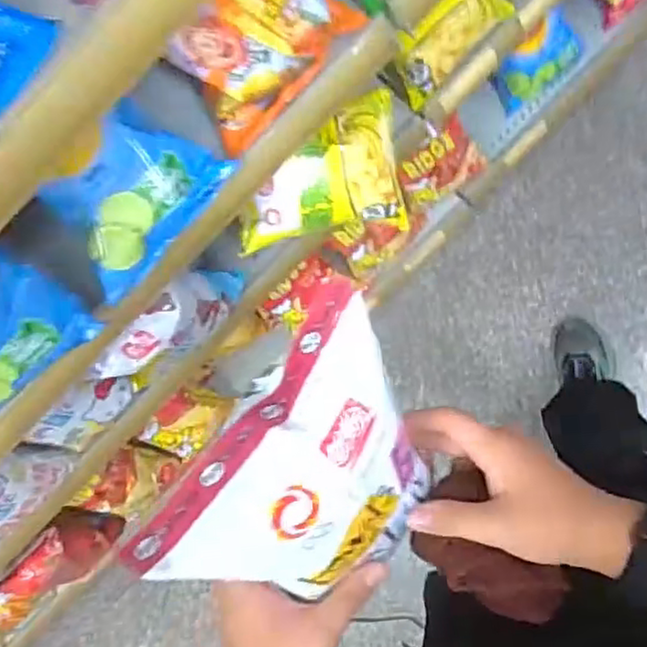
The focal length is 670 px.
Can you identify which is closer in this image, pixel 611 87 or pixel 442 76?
pixel 442 76

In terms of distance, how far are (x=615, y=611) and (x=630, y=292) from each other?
0.83 m

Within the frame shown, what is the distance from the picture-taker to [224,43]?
52.5 cm

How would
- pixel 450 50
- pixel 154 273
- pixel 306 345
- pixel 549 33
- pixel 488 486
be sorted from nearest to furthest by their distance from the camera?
pixel 306 345 < pixel 488 486 < pixel 154 273 < pixel 450 50 < pixel 549 33

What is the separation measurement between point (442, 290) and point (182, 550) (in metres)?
1.05

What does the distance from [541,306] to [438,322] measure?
200 mm

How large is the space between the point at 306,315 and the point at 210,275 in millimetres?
288

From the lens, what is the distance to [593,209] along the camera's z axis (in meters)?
1.25

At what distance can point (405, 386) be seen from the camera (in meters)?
1.32

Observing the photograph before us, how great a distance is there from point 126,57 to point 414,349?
992 mm

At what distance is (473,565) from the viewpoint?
407 millimetres

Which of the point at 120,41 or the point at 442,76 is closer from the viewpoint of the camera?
the point at 120,41

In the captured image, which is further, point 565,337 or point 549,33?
point 565,337

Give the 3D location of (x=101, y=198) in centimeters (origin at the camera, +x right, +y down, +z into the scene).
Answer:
(-17.8, -10.1, 56.6)

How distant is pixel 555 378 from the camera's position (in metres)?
1.25

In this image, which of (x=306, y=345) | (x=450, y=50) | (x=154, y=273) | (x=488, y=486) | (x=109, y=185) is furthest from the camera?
(x=450, y=50)

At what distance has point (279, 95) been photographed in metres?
0.59

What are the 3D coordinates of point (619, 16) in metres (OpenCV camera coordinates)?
(0.488, -0.503, 1.071)

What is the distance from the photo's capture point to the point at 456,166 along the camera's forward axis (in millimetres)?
1072

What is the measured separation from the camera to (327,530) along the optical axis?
352 mm

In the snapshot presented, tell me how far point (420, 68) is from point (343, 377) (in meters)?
0.56

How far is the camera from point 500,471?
0.40 metres

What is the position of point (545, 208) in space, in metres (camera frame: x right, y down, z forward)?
(0.430, -0.220, 1.262)
